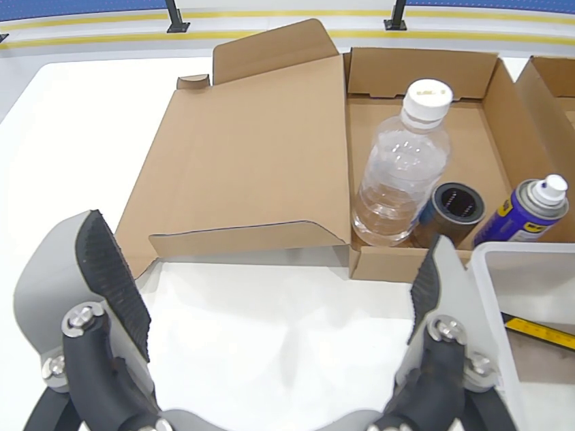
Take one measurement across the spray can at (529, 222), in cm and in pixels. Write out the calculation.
Physical size ~ 4.5 cm
Edges: (507, 200), (542, 236)
Size in the image = sqrt((542 - 507)**2 + (236 - 200)**2) = 50 px
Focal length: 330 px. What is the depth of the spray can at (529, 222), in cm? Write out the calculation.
Depth = focal length * physical size / size in the image = 330 * 4.5 / 50 = 29.7 cm
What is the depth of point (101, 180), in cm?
43.8
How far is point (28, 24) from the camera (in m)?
2.314
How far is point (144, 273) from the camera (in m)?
0.362
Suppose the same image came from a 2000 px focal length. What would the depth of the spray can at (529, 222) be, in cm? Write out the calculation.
Depth = focal length * physical size / size in the image = 2000 * 4.5 / 50 = 180.0 cm
